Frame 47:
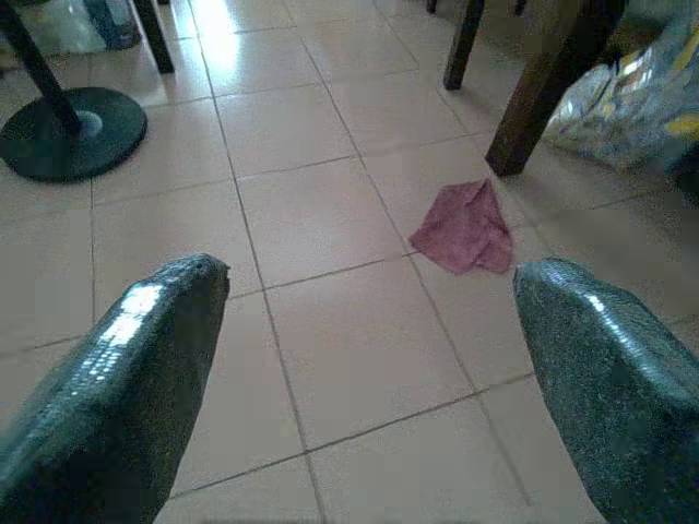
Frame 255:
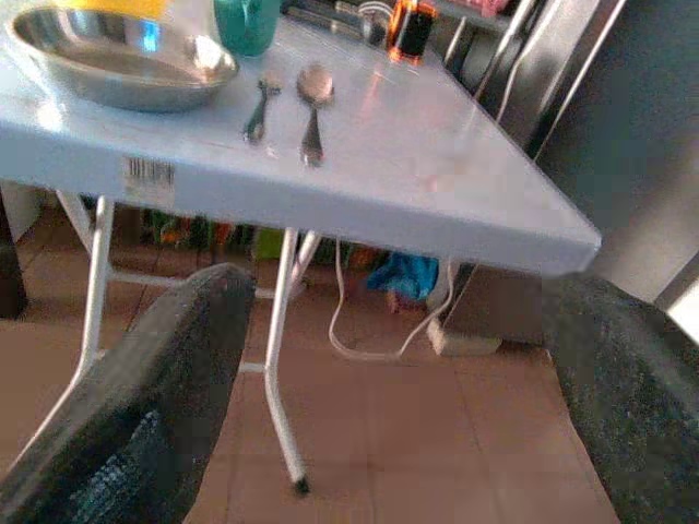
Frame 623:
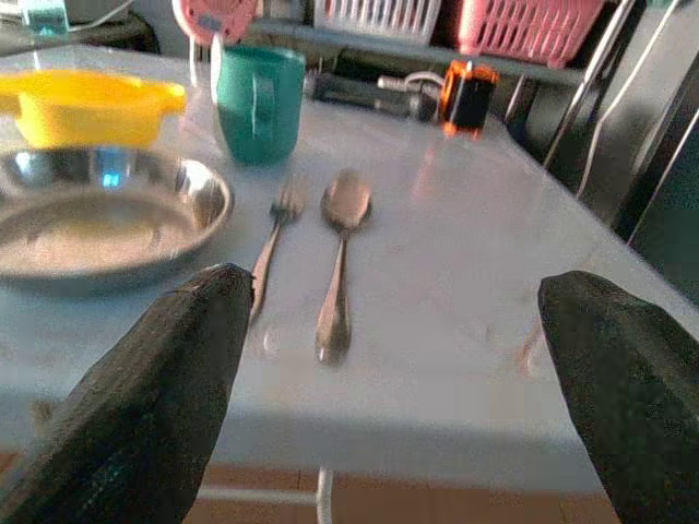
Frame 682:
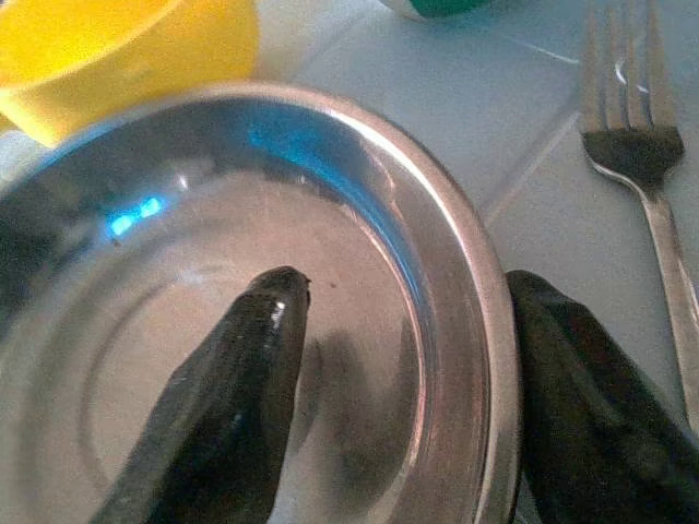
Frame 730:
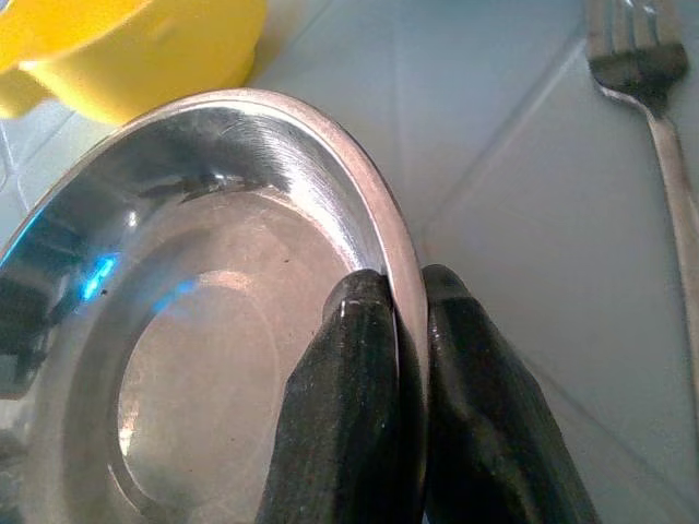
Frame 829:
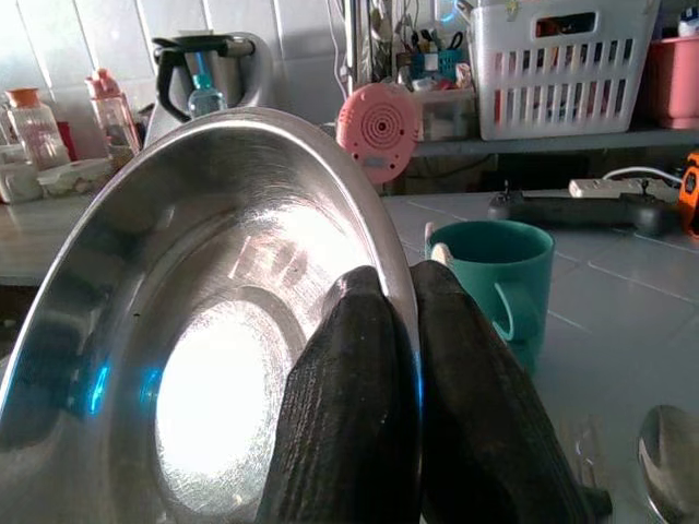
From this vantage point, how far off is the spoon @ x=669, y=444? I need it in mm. about 219 mm
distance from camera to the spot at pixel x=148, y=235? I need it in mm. about 171 mm
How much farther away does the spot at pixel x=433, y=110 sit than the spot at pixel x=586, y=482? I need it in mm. about 525 mm
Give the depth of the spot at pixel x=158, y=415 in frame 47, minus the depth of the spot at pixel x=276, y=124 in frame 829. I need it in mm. -48 mm
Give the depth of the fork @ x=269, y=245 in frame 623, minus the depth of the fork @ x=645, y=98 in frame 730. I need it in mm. 176 mm
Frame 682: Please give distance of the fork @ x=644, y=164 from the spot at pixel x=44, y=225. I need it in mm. about 179 mm
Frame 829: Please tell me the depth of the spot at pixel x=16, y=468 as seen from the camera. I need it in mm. about 147 mm
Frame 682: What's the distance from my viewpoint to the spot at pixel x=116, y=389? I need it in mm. about 135 mm
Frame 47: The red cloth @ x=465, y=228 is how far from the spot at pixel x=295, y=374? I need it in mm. about 450 mm
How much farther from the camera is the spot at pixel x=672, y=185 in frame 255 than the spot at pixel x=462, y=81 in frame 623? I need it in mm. 391 mm
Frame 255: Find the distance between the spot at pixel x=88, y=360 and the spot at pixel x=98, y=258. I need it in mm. about 200 mm
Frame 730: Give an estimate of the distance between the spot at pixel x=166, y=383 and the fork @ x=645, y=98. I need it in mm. about 162 mm
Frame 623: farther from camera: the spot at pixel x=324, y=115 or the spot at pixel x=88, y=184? the spot at pixel x=324, y=115
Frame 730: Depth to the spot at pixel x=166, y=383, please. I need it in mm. about 142 mm
